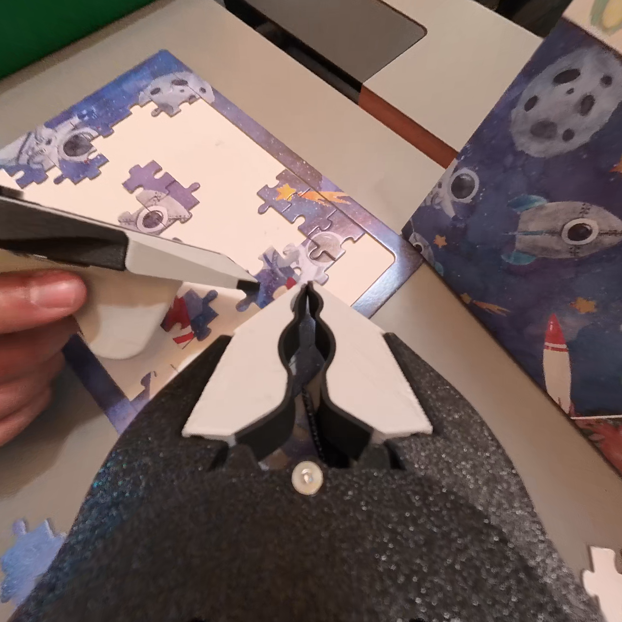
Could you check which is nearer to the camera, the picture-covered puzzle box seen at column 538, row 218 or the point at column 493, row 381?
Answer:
The picture-covered puzzle box seen at column 538, row 218.
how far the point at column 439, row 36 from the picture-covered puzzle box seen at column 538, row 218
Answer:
~24.6 centimeters.
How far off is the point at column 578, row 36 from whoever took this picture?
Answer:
~8.8 centimeters.
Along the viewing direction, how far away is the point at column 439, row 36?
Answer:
~24.2 centimeters.
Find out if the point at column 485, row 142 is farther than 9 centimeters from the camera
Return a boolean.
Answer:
True
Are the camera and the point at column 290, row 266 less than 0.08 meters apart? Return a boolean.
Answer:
False
